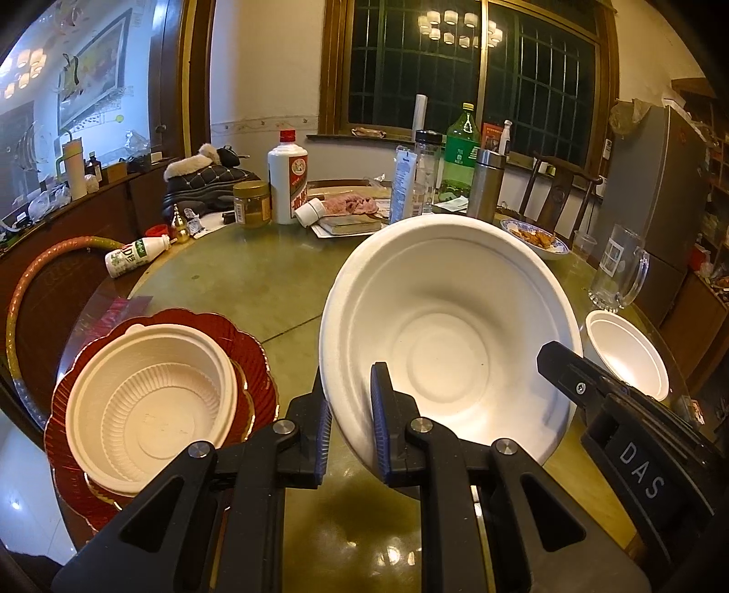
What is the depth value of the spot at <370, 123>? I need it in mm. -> 1581 millimeters.
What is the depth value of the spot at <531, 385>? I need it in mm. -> 129 millimeters.
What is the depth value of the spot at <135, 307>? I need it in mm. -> 309 millimeters.
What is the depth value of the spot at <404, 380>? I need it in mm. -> 147 millimeters.
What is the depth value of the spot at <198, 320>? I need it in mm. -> 226 millimeters.
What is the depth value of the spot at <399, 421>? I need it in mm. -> 83 millimeters.
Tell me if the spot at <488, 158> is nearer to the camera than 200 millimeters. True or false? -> False.
